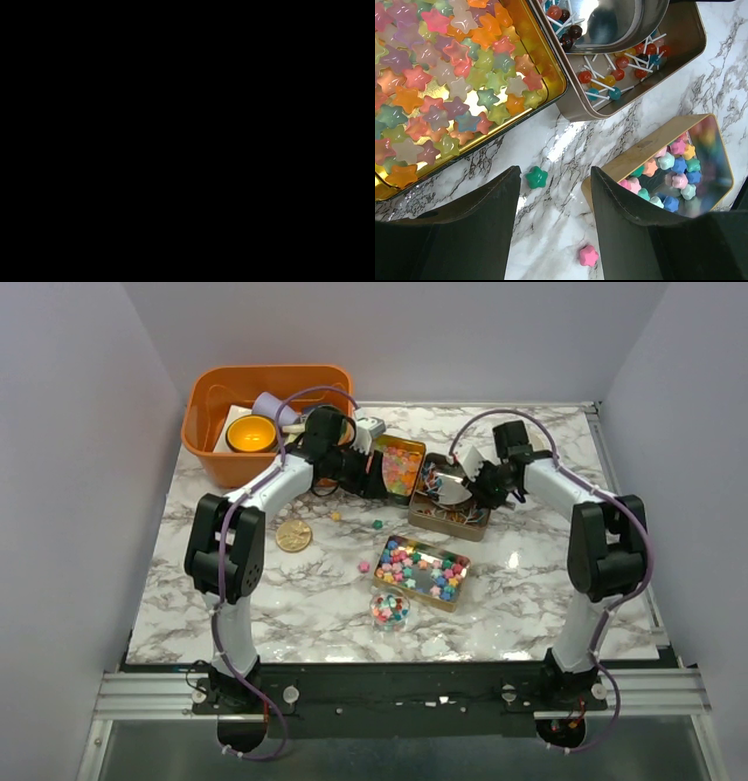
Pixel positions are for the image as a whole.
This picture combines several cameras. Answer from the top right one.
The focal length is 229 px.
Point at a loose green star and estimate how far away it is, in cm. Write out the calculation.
Location: (537, 177)
Edge pixels: (533, 167), (541, 187)
Span in the image = √((541 - 533)² + (187 - 167)²) = 22 px
Physical span ≈ 2.3 cm
Distance from the camera = focal length · physical span / span in the image = 229 · 2.3 / 22 = 23.9 cm
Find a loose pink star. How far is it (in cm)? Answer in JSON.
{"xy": [589, 254], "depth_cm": 26.0}
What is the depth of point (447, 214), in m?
0.07
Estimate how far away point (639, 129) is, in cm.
30.1
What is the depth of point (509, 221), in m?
0.12
